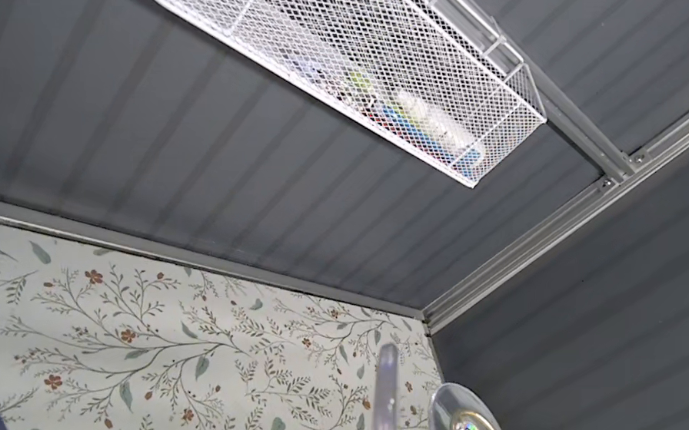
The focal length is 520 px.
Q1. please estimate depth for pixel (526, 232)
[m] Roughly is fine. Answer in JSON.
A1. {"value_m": 0.94}

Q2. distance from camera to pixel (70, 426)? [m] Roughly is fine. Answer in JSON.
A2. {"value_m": 0.50}

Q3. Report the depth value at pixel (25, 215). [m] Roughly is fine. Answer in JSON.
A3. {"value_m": 0.60}

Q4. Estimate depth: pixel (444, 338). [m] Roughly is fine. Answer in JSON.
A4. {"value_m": 1.05}

